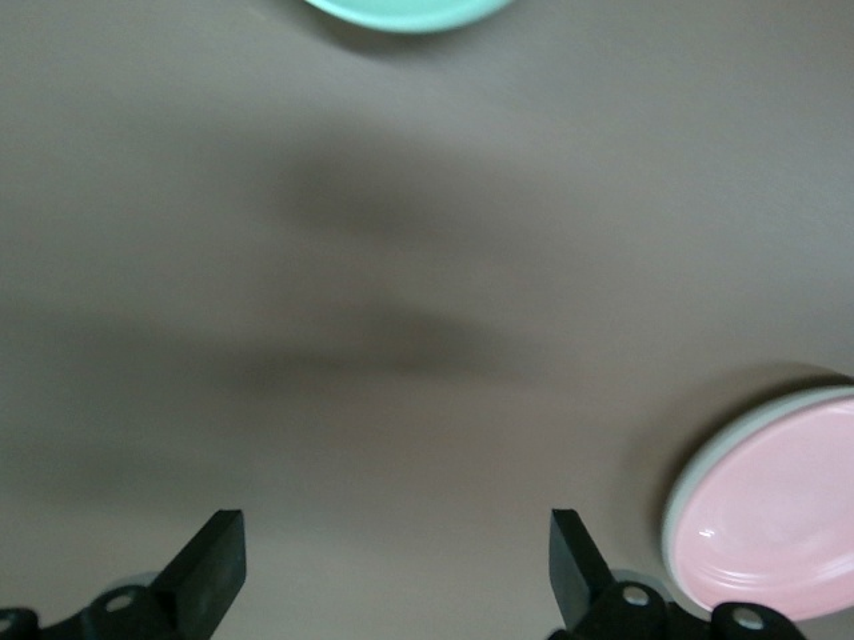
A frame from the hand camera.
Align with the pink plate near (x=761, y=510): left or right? From what I can see, right.
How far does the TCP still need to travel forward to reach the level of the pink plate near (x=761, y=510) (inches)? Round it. 7 in from the fingertips.
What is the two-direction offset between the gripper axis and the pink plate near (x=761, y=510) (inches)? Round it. Shift 9 in right and 3 in down.
